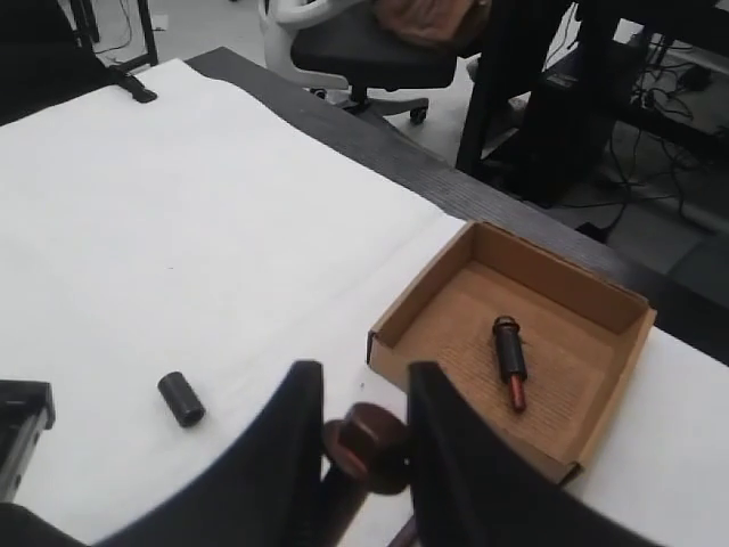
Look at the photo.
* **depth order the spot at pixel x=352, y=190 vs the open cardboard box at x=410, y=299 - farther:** the spot at pixel x=352, y=190
